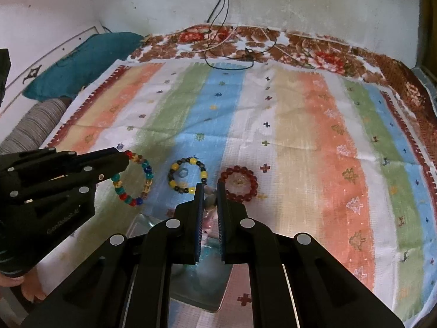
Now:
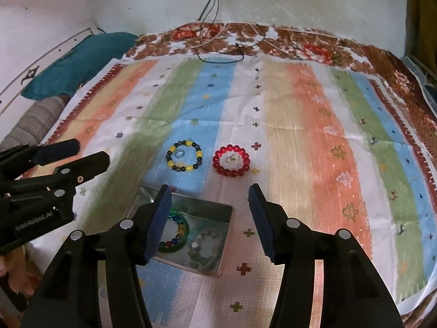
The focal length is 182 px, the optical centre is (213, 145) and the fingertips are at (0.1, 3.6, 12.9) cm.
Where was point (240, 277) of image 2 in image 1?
[240, 307]
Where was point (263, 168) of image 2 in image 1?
[272, 194]
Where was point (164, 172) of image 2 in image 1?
[166, 193]
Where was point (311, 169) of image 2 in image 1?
[322, 194]
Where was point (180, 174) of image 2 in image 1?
[182, 197]
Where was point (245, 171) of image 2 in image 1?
[252, 197]
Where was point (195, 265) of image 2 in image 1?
[195, 294]
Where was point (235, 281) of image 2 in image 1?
[235, 311]
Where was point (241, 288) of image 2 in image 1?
[241, 317]
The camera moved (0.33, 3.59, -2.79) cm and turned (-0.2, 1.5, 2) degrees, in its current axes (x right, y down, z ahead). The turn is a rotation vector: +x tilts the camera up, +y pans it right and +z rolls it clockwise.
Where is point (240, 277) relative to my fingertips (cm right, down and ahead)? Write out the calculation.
Match in image 1: (240, 307)
Lens distortion: too large to triangulate
Depth ≈ 19.8 cm
Right of the camera ≈ 3.7 cm
Down from the camera ≈ 18.0 cm
Offset = (right, down, depth) - fingertips = (3.7, 18.0, 19.8) - (0.1, 3.6, 12.9) = (3.6, 14.4, 6.9) cm
Is that point where the fingertips would close? no
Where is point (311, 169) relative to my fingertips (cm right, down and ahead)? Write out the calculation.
Match in image 1: (322, 194)
Lens distortion: too large to triangulate
Depth ≈ 30.8 cm
Right of the camera ≈ 18.9 cm
Down from the camera ≈ 4.5 cm
Offset = (right, down, depth) - fingertips = (18.9, 4.5, 30.8) - (0.1, 3.6, 12.9) = (18.8, 0.9, 17.9) cm
Is that point where the fingertips would close? no
